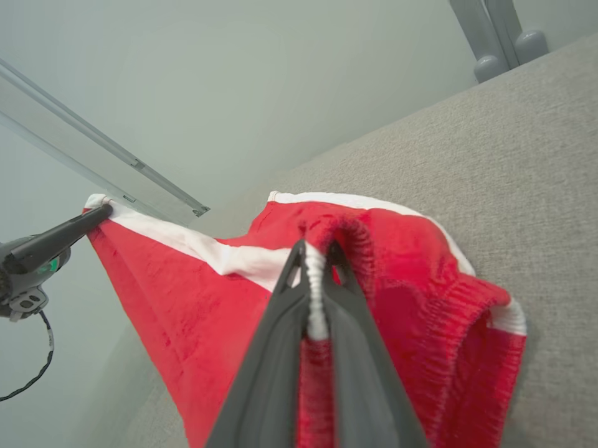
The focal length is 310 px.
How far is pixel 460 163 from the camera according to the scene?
194 millimetres

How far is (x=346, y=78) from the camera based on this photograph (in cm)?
55.1

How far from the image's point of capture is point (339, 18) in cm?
47.9

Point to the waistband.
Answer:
(468,311)

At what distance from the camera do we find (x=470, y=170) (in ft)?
0.607

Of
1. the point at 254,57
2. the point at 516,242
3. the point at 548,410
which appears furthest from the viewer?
the point at 254,57

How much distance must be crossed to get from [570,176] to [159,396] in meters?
0.357

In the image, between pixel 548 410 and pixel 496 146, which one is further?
pixel 496 146

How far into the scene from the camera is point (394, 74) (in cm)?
52.1

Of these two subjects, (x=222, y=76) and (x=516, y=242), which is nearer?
(x=516, y=242)

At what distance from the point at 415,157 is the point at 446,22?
1.144 ft

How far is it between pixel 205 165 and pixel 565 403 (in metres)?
0.847

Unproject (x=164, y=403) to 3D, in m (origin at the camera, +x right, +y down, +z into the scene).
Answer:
(-0.122, 0.163, 0.278)

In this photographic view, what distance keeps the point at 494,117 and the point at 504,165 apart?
0.050 m

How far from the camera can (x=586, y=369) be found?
0.099 m

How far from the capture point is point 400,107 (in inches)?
22.15

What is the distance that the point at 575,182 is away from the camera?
0.137m

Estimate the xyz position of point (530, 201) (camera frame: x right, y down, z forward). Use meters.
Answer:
(0.114, -0.011, 0.146)
